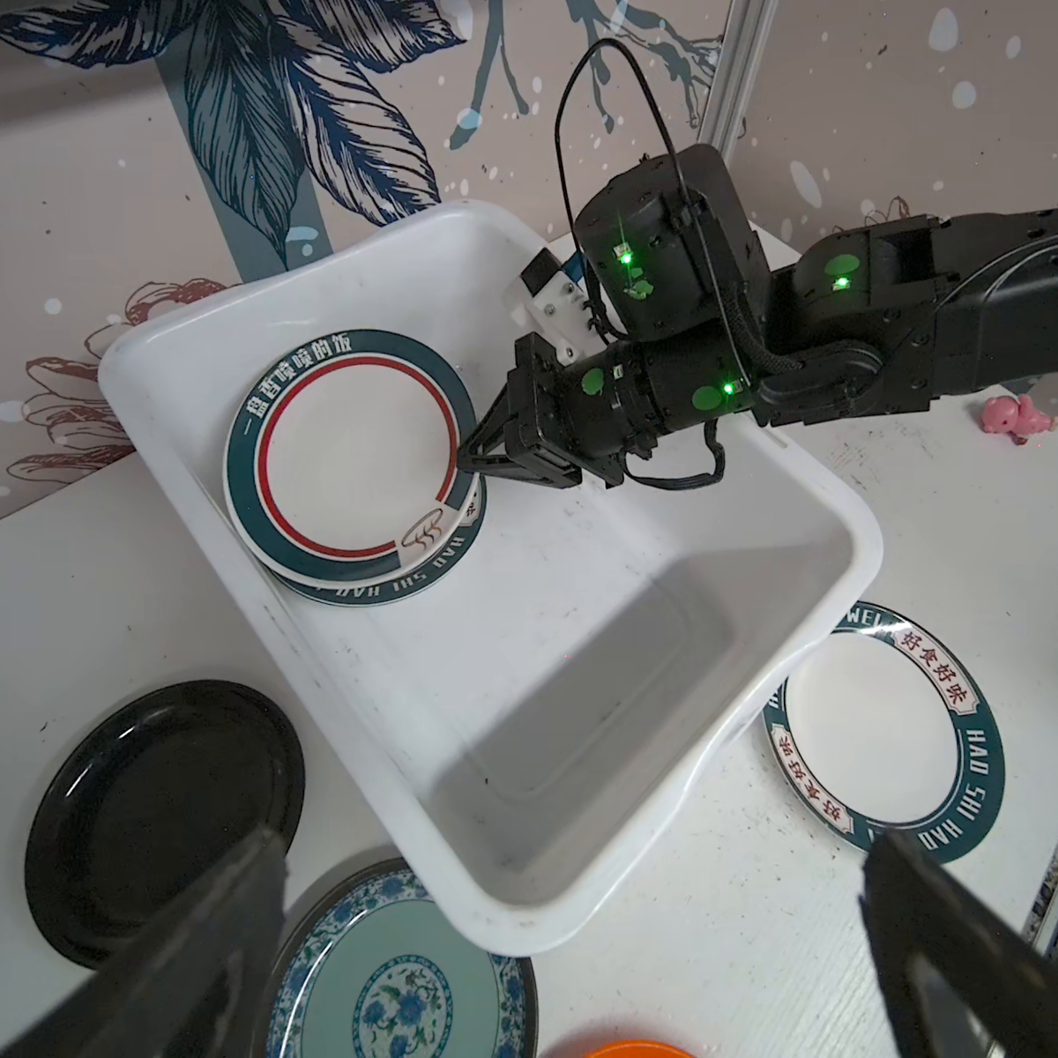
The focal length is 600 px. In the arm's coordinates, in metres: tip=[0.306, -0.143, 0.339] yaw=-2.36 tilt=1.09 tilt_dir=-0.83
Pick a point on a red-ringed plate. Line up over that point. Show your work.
Red-ringed plate: pixel (352, 459)
Going straight down, the gripper lands at: (528, 931)
Offset right in the picture ~ -0.140 m
Offset up in the picture ~ 0.284 m
Picture right, in the arm's axes = (cos(yaw), sin(yaw)) = (cos(-2.36), sin(-2.36)) = (-0.710, -0.704)
Picture up, in the arm's axes = (-sin(yaw), cos(yaw)) = (0.704, -0.710)
Move = offset right * picture right + offset up * picture up = -0.140 * (-0.710, -0.704) + 0.284 * (0.704, -0.710) = (0.299, -0.103) m
New position = tip + move = (0.306, -0.143) + (0.299, -0.103) = (0.605, -0.246) m
Distance to move = sqrt(0.299**2 + (-0.103)**2) = 0.316 m
Already lined up (within 0.02 m)? 0.316 >= 0.02, so no
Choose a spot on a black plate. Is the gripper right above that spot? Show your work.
Black plate: pixel (164, 821)
Going straight down, the gripper lands at: (528, 931)
Offset right in the picture ~ -0.222 m
Offset up in the picture ~ 0.061 m
Picture right, in the arm's axes = (cos(yaw), sin(yaw)) = (cos(-2.36), sin(-2.36)) = (-0.710, -0.704)
Picture up, in the arm's axes = (-sin(yaw), cos(yaw)) = (0.704, -0.710)
Move = offset right * picture right + offset up * picture up = -0.222 * (-0.710, -0.704) + 0.061 * (0.704, -0.710) = (0.201, 0.113) m
New position = tip + move = (0.306, -0.143) + (0.201, 0.113) = (0.507, -0.030) m
Distance to move = sqrt(0.201**2 + 0.113**2) = 0.231 m
Lined up (within 0.02 m)? 0.231 >= 0.02, so no
